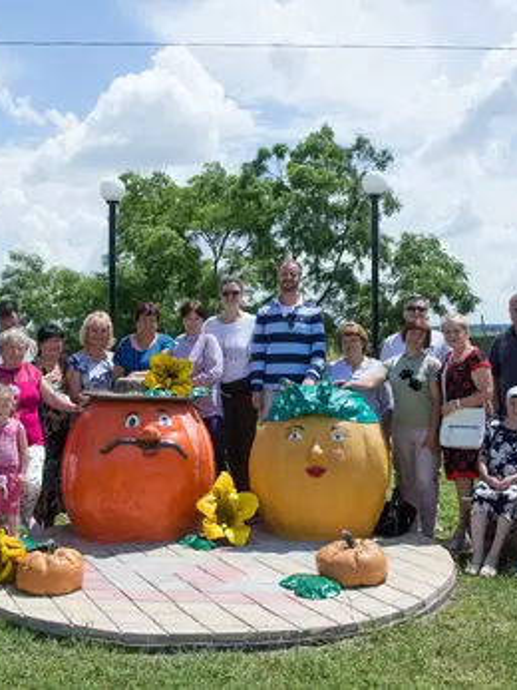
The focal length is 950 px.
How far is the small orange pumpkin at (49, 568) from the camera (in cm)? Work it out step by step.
Endpoints: (16, 571), (84, 571)
Real span ≈ 38.6 cm
Apparent span = 84 - 16 = 68 px
Distance from the camera = focal length * real span / apparent span = 950 * 38.6 / 68 = 539.3 cm
